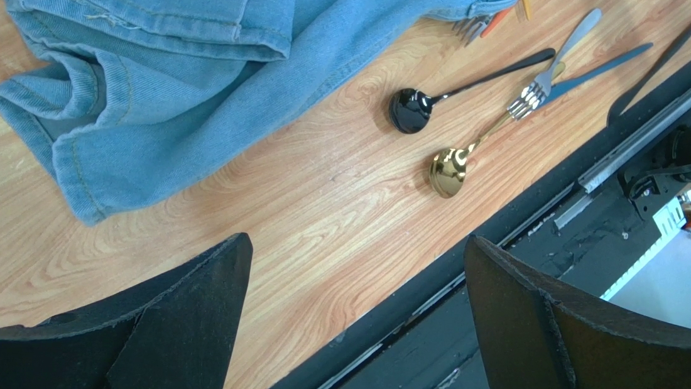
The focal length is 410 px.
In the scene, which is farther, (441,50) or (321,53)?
(441,50)

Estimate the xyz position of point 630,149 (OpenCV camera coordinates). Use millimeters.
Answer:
(327, -51, 453)

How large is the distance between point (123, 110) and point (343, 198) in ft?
0.59

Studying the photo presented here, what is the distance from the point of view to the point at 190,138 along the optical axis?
0.29 metres

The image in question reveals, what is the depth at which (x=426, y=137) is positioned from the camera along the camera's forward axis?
1.225ft

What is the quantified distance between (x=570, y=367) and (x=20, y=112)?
13.00 inches

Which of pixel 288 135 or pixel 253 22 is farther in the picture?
pixel 288 135

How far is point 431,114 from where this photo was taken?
1.172 ft

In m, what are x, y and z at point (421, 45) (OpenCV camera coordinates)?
(0.070, -0.136, 0.369)

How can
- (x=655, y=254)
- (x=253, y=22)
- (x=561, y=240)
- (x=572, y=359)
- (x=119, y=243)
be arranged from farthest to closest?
1. (x=655, y=254)
2. (x=561, y=240)
3. (x=119, y=243)
4. (x=253, y=22)
5. (x=572, y=359)

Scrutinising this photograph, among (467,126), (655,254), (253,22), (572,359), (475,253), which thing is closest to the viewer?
(572,359)

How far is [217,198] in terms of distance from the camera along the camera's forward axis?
31.9 cm

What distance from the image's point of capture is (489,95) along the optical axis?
0.39 metres

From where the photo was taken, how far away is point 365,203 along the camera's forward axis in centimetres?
35.8

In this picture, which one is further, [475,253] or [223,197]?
[223,197]

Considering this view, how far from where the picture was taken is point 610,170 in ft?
1.46

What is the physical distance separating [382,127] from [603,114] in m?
0.27

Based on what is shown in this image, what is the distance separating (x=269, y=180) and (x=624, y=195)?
397 mm

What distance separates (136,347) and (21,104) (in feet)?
0.79

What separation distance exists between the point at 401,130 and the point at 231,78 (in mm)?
141

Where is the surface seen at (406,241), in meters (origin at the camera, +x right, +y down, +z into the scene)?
(0.056, 0.043, 0.371)

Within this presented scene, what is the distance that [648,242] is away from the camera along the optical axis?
461mm

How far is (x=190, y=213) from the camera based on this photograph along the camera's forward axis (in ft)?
1.03
